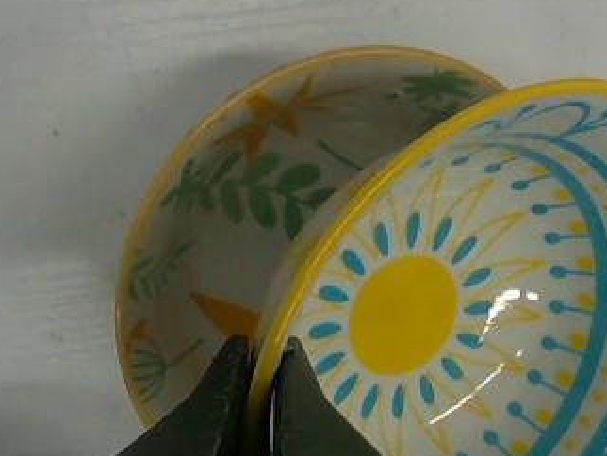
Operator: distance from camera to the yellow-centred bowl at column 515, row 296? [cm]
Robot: 18.5
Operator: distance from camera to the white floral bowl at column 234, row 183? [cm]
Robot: 16.3
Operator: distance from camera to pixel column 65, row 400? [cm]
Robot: 21.3
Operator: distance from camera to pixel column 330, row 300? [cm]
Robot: 16.7
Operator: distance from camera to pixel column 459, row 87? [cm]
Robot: 16.7
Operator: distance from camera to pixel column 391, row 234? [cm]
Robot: 16.8
